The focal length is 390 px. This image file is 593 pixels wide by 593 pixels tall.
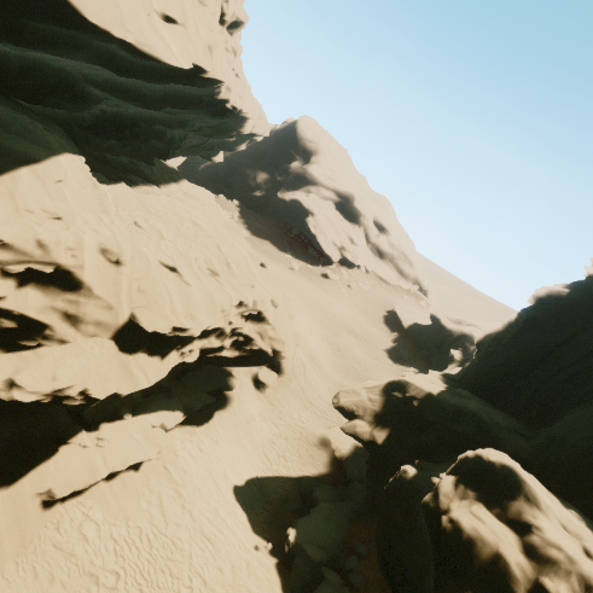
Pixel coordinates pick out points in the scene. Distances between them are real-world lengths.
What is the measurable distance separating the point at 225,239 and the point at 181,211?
2864 mm

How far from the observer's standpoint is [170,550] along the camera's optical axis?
1332cm

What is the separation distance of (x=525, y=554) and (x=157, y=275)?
46.2ft

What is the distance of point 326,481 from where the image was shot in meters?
20.9

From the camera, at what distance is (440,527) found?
959 cm

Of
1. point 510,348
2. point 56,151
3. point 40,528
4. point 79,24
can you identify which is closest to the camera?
point 79,24

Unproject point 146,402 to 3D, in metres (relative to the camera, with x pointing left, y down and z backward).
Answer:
(6.64, 4.77, -17.72)

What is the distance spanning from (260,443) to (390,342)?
28.1 meters

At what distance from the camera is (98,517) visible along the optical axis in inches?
510

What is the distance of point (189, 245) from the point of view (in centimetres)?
1843

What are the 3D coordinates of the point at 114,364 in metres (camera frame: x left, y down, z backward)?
(5.59, 2.10, -12.32)

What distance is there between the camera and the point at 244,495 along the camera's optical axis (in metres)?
17.5

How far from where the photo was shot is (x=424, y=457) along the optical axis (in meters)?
16.4

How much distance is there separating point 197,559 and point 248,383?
38.7 ft

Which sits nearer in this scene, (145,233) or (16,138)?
(16,138)

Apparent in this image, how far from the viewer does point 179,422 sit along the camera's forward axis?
59.4 feet

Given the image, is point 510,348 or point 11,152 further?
point 510,348

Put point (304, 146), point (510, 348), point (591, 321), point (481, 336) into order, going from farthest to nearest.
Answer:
1. point (304, 146)
2. point (481, 336)
3. point (510, 348)
4. point (591, 321)

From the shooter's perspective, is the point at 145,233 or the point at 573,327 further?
the point at 573,327

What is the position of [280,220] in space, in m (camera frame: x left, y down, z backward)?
(2.42, -12.53, -64.49)

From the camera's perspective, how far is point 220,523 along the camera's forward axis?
15275 millimetres

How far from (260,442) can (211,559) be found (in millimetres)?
8088

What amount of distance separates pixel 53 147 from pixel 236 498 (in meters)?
15.6
